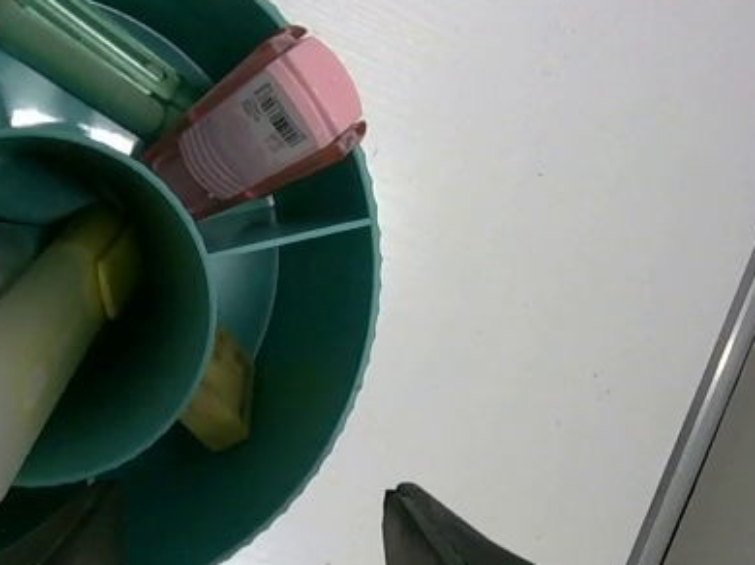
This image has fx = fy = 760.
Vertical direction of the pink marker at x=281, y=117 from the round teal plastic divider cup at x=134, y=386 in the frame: up
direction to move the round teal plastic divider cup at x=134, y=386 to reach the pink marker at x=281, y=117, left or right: right
